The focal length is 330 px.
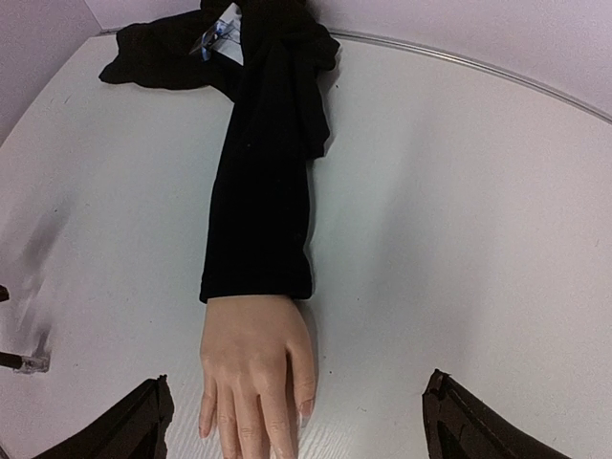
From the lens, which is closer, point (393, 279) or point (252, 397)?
point (252, 397)

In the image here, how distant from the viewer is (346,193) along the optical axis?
305mm

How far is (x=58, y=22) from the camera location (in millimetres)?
498

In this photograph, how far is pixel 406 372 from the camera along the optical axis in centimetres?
23.4

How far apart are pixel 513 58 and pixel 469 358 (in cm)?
39.7

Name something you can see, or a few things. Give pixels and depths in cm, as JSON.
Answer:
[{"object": "white label", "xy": [222, 30], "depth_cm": 36.0}]

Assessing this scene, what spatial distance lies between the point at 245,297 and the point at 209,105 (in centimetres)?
26.2

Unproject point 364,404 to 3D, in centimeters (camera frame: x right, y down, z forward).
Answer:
(5.1, 13.6, 23.0)

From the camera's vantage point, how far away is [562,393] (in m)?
0.198

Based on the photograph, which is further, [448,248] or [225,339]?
[448,248]

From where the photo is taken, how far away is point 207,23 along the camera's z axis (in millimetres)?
406

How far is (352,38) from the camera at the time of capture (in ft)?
1.341

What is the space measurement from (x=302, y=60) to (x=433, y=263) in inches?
8.88

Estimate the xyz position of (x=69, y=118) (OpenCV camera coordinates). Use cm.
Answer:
(-39.0, -19.0, 44.3)

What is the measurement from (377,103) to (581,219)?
26.1 centimetres

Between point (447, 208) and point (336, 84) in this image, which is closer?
point (447, 208)

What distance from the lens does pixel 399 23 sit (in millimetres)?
393

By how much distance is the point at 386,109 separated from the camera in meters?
0.341
